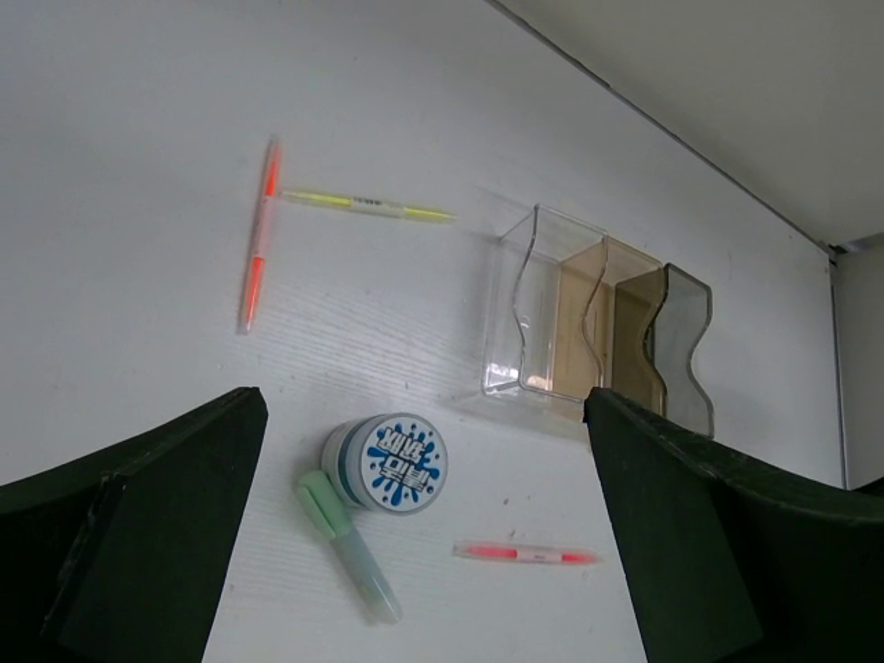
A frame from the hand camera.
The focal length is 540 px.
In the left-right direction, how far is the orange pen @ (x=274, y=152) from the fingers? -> Left: 4.8 in
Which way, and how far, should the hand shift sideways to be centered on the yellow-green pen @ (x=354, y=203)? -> Left: 2.6 in
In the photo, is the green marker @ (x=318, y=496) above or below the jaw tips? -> Below
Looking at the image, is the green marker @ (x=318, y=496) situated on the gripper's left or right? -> Left
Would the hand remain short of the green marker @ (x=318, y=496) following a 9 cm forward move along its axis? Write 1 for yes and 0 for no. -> 0
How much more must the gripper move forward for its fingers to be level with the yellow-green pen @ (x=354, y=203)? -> 10.9 in
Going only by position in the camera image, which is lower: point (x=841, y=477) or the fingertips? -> Point (x=841, y=477)
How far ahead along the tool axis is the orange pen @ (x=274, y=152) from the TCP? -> 11.2 in
